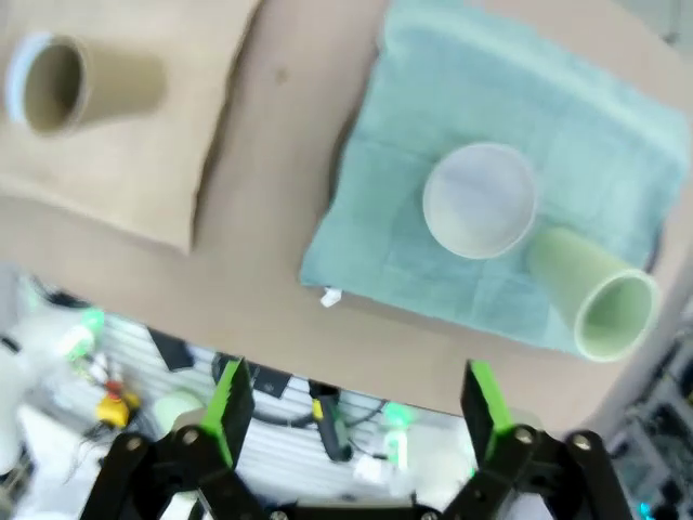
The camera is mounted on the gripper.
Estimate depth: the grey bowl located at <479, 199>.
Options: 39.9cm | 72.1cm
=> 39.9cm
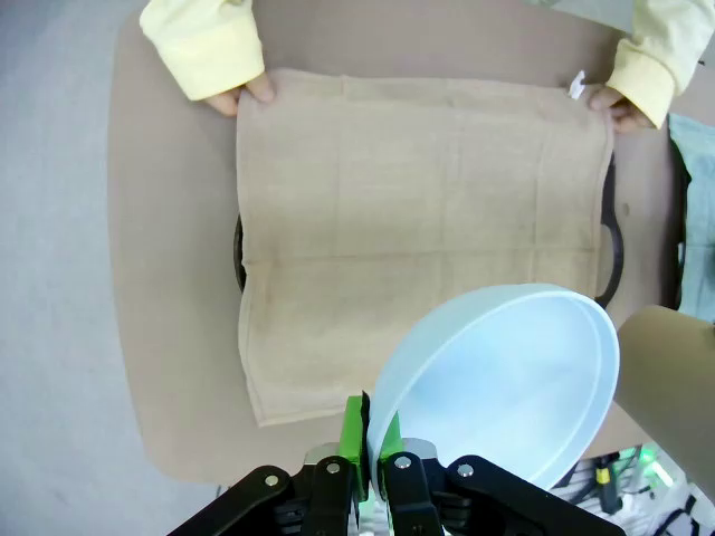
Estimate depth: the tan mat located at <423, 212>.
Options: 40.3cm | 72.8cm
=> 40.3cm
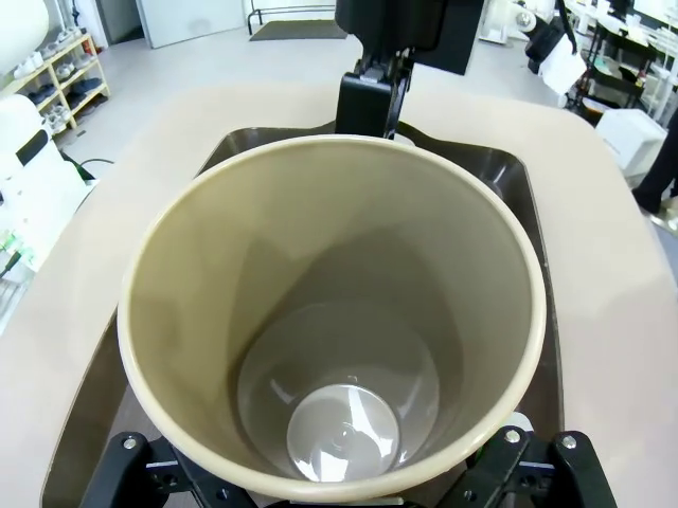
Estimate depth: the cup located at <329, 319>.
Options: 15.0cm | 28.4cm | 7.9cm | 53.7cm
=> 15.0cm
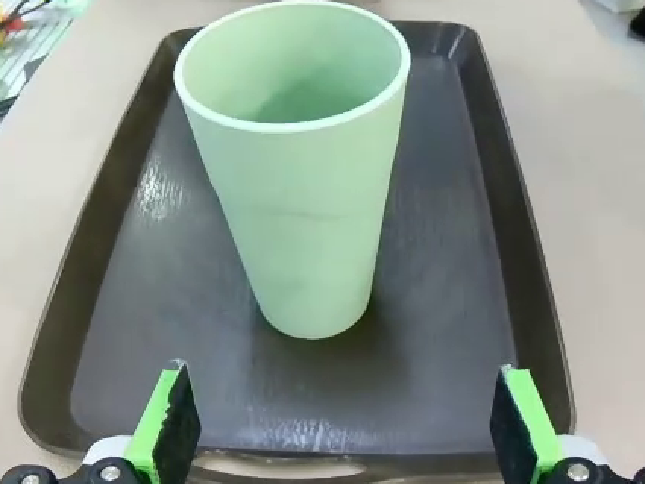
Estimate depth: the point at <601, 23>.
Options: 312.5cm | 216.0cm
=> 216.0cm
